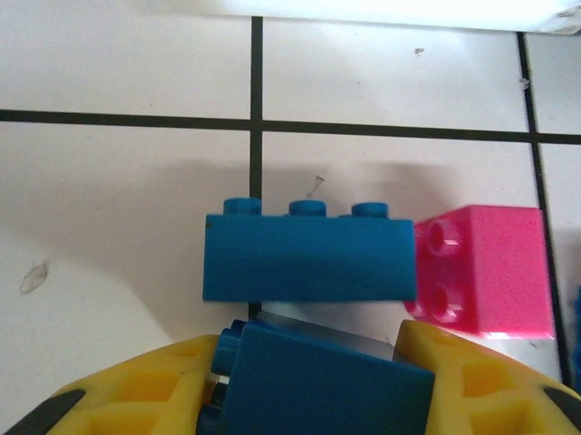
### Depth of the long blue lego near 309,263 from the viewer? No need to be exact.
79 millimetres

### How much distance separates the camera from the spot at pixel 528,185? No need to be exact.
125 millimetres

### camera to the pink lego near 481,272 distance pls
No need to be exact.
84 millimetres

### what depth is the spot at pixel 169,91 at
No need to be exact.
115 millimetres

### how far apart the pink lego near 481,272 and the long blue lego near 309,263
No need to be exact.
41 millimetres

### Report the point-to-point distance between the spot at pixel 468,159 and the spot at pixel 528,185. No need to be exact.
23 millimetres

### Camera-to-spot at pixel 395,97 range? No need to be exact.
124 millimetres

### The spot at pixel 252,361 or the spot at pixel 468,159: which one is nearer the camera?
the spot at pixel 252,361

